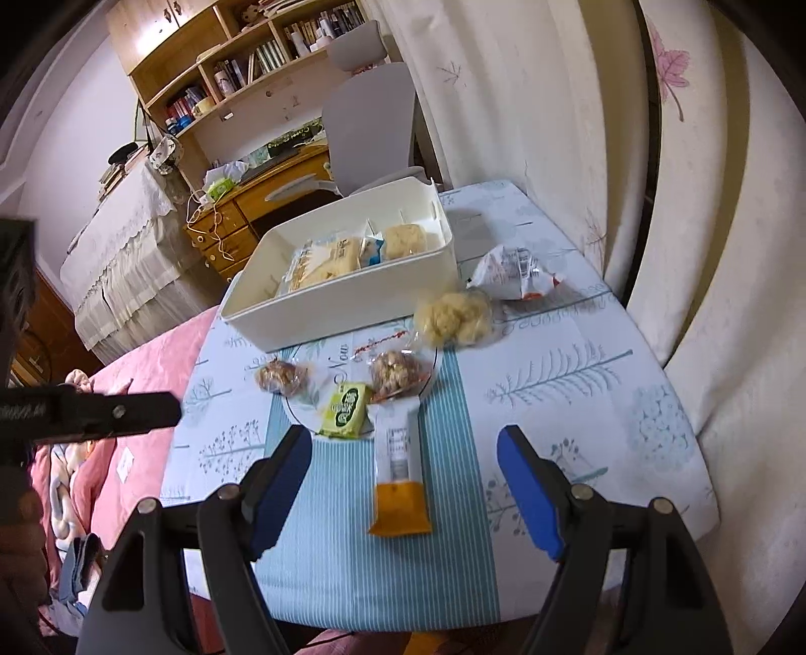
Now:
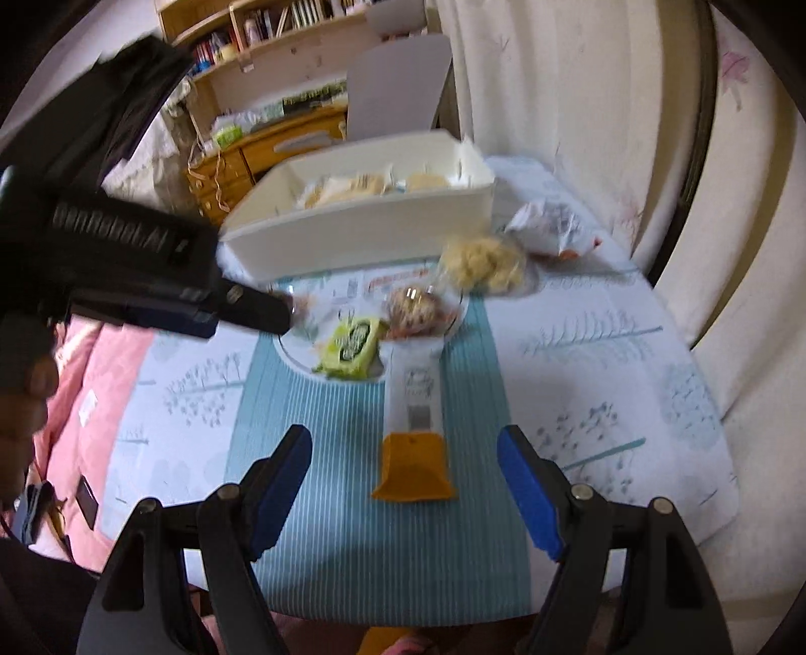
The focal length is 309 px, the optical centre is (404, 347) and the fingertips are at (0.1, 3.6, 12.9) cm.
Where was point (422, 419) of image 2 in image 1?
[401, 471]
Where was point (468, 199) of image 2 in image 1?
[431, 261]
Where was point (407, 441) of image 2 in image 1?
[391, 489]
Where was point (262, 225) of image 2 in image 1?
[255, 307]
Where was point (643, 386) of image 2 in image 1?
[608, 416]
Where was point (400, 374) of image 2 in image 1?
[383, 434]
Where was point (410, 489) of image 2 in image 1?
[397, 526]
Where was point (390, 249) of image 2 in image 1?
[372, 313]
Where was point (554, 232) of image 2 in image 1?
[515, 277]
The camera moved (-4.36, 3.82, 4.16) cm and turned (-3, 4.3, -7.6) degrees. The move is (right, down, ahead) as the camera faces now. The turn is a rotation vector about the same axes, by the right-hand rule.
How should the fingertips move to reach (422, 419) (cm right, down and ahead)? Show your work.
Match in image 1: (401, 471)
Lens distortion: small
Without the rotation = (401, 471) rotated by (3, -4.3, 7.6) degrees = (363, 450)
Shift in x = 363 - 422 = -59 px
Pixels from centre = 363 - 404 = -41 px
Depth = (focal length * move right - pixels from centre * move ahead) / shift = (309 * (-4.36) - (-41) * 4.16) / (-59) = (-1347.24 - (-170.56)) / (-59) = -1176.68 / (-59) = 19.9 cm
Right of the camera = (x - centre x) * depth / focal length = (422 - 404) * 19.9 / 309 = 1.2 cm
Down from the camera = (y - centre y) * depth / focal length = (419 - 347) * 19.9 / 309 = 4.6 cm
From the fingertips = (right, down, depth) - fingertips = (1.2, 4.6, 19.9) - (0.1, 3.6, 12.9) = (1.1, 1.0, 7.0) cm
Between the fingers? no
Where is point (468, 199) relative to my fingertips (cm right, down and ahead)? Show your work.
Match in image 1: (431, 261)
Lens distortion: too large to triangulate
Depth ≈ 25.6 cm
Right of the camera ≈ 5.9 cm
Down from the camera ≈ -13.5 cm
From the fingertips = (right, down, depth) - fingertips = (5.9, -13.5, 25.6) - (0.1, 3.6, 12.9) = (5.8, -17.1, 12.7) cm
Between the fingers? no
